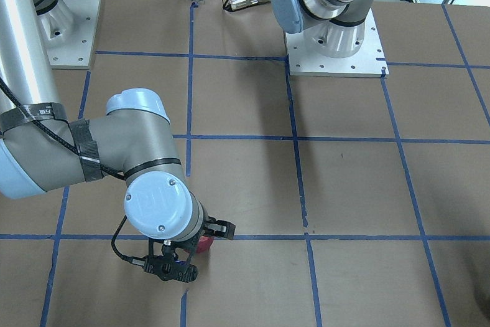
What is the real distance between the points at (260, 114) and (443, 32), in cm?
59.3
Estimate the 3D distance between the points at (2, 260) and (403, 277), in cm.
76.4
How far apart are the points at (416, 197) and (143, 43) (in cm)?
74.3
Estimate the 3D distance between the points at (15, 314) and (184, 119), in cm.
51.6
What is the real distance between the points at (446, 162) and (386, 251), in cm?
27.9
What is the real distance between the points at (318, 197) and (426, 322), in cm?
30.5
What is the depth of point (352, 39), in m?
1.069
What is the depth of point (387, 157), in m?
0.970
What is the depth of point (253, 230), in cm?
86.4
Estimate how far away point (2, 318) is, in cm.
76.6
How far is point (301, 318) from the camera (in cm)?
78.9
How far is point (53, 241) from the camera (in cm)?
83.3
